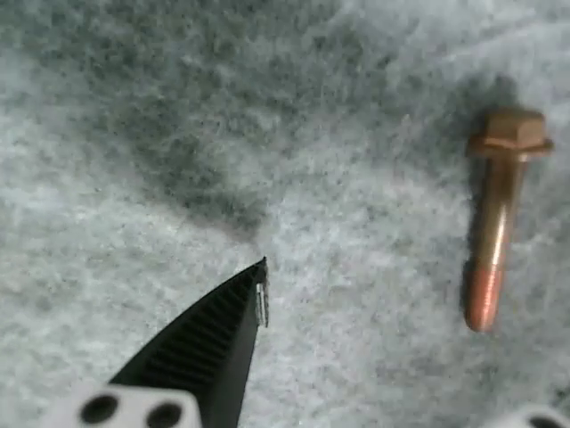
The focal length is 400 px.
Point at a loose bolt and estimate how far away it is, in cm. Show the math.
Pixel: (500, 233)
Edges: (462, 289), (522, 108)
Size in the image = sqrt((522 - 462)**2 + (289 - 108)**2) = 191 px
True size ~ 6.2 cm
Distance = focal length * true size / size in the image = 400 * 6.2 / 191 = 13.0 cm
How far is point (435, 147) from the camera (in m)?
0.121
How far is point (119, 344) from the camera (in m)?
0.147
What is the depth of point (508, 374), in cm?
15.2
